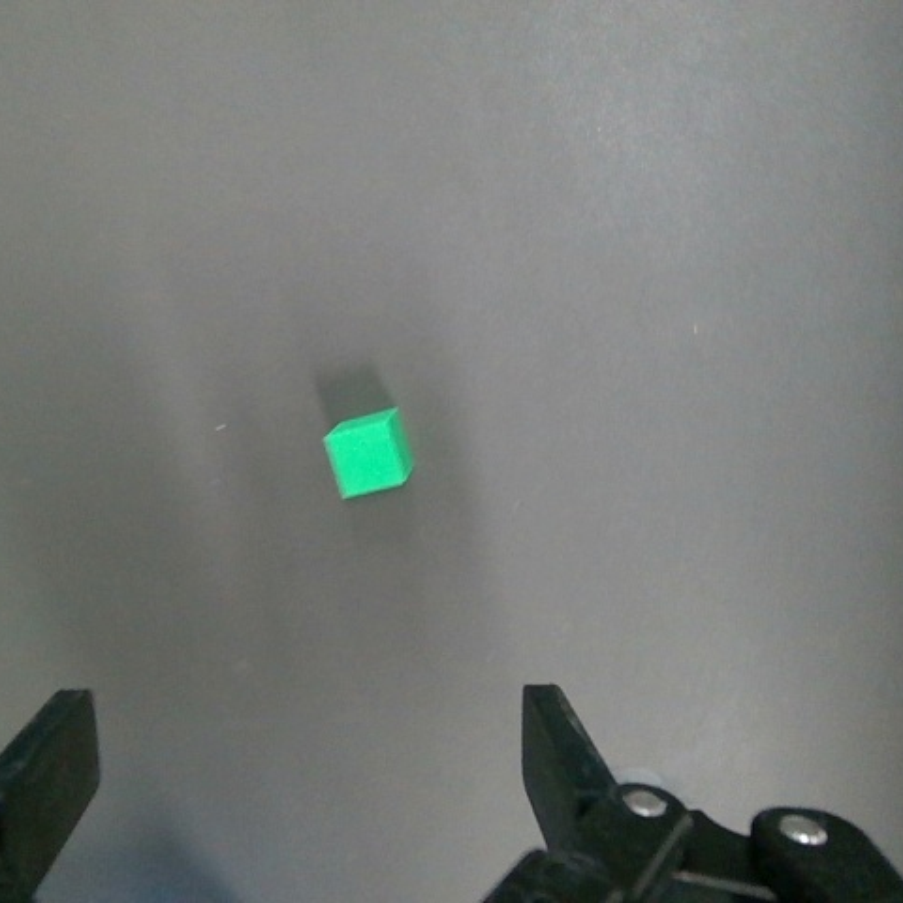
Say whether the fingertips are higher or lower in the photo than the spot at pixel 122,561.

lower

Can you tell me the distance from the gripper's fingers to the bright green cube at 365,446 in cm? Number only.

24.1

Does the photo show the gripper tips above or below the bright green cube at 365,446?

below

